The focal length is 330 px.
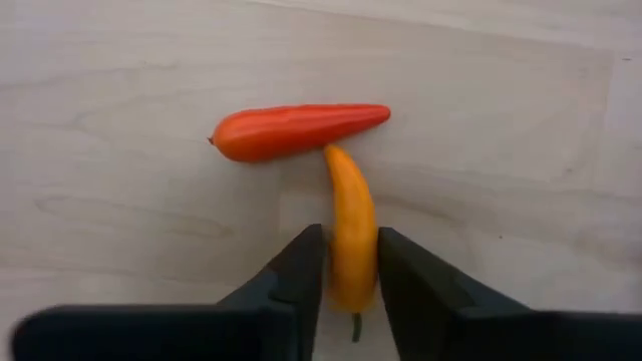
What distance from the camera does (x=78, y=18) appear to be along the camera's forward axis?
10.1 centimetres

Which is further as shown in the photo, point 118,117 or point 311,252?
point 118,117

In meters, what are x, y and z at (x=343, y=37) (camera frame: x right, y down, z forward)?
(0.007, -0.046, 0.104)

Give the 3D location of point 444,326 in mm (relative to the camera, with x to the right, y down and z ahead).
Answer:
(23, 27, 61)

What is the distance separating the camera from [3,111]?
0.335ft

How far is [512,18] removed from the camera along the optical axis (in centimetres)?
10.5

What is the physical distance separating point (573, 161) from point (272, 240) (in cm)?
10.4

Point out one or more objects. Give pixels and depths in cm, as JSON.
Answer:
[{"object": "slim yellow-orange pepper", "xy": [350, 241], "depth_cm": 9.7}]

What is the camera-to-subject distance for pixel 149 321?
3.5cm

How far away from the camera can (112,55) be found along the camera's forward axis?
0.335 ft

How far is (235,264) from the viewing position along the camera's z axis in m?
0.11

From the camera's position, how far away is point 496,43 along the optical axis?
0.344 ft

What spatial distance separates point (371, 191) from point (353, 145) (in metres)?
0.02

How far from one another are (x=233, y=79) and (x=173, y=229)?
0.05 meters

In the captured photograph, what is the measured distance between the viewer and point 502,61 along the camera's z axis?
10.5 centimetres

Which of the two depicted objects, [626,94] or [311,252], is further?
[626,94]

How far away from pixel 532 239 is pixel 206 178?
0.11 m
